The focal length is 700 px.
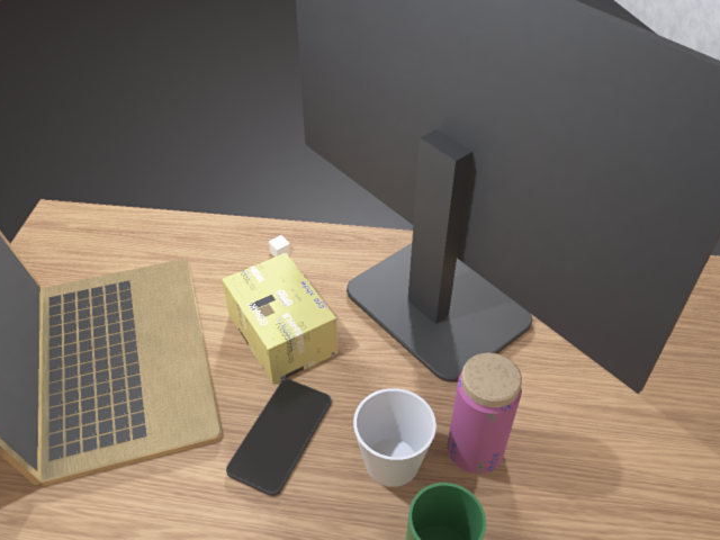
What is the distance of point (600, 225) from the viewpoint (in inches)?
26.41

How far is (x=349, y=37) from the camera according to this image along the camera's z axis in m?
0.838

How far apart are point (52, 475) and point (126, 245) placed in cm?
38.7

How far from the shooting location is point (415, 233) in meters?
0.876

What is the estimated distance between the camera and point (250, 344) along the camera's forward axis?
3.001 ft

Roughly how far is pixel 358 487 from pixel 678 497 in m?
0.353

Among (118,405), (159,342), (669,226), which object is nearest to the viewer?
(669,226)

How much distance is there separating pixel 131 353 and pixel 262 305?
187 mm

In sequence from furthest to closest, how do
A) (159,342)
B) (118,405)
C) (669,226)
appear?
(159,342) > (118,405) > (669,226)

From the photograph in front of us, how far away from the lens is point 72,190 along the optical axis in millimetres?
2555

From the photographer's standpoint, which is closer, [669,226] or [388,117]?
[669,226]

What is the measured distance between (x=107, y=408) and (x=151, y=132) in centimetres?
216.4

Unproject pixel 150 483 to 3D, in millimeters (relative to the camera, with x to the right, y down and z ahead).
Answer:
(-238, 242, 791)

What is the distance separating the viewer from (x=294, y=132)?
281.0 centimetres

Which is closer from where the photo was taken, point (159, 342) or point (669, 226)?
point (669, 226)

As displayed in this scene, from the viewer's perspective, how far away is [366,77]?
0.848m

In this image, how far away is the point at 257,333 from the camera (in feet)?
2.794

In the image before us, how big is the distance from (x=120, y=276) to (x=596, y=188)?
0.665 m

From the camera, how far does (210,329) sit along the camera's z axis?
3.113 ft

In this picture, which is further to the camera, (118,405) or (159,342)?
(159,342)

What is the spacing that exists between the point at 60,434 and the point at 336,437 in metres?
0.326

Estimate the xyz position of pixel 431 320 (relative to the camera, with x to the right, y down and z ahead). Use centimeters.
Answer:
(9.5, 6.7, 94.6)

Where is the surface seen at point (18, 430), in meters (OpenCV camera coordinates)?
(-0.377, 0.177, 0.765)
